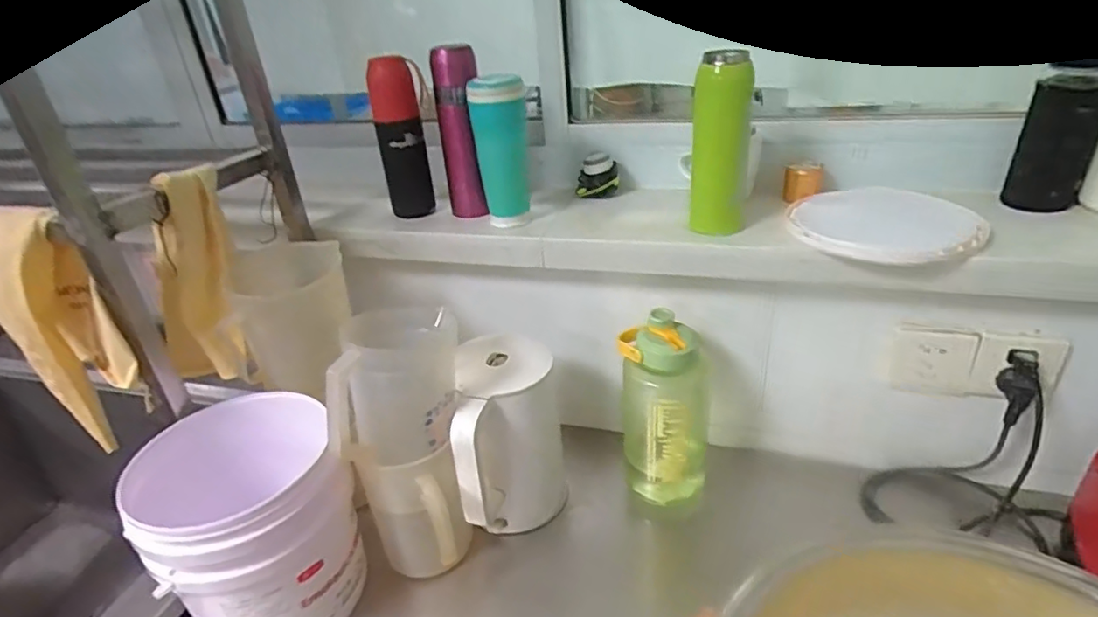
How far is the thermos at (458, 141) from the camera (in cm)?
83.5
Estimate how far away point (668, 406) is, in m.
0.748
